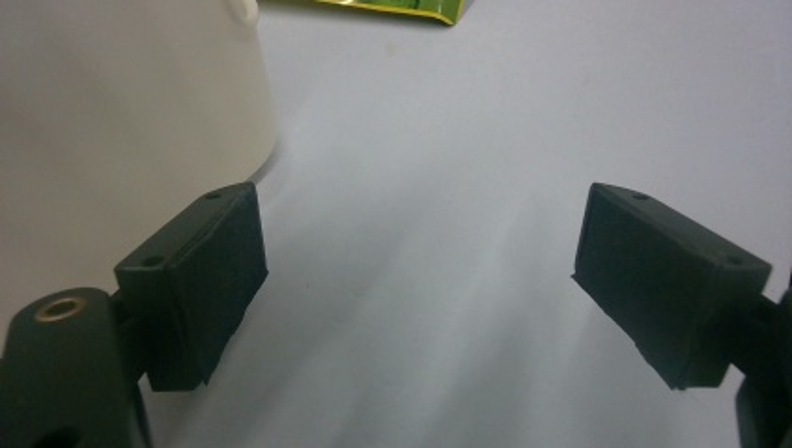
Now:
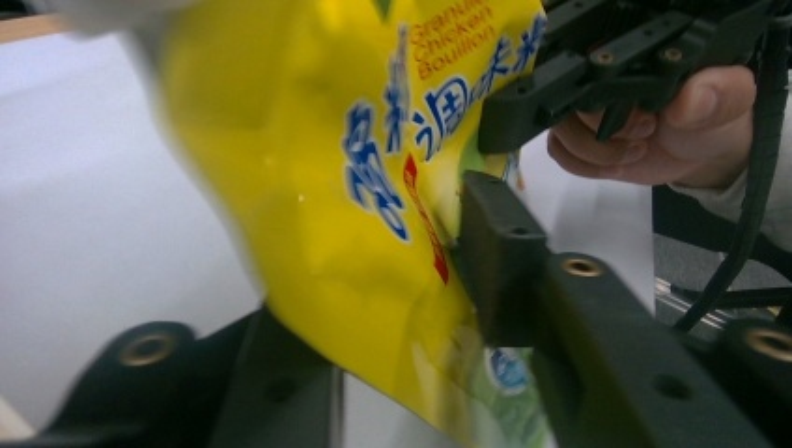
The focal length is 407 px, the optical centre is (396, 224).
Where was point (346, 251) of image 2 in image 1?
out of view
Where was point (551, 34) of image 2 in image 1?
out of view
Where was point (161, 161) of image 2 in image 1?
out of view
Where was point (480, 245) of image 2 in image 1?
on the gripper
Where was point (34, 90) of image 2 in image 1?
out of view
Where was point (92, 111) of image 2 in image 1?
out of view
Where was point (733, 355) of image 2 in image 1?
on the gripper
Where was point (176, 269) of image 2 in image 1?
out of view
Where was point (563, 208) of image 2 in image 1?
out of view
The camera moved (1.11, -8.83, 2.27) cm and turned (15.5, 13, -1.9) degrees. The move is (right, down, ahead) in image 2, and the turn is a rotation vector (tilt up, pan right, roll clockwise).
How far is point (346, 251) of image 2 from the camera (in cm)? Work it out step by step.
Match in image 1: out of view, so can't triangulate
Depth by eye: about 6.3 cm
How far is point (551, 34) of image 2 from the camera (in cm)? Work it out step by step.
Match in image 1: out of view, so can't triangulate
Depth by eye: about 16.8 cm
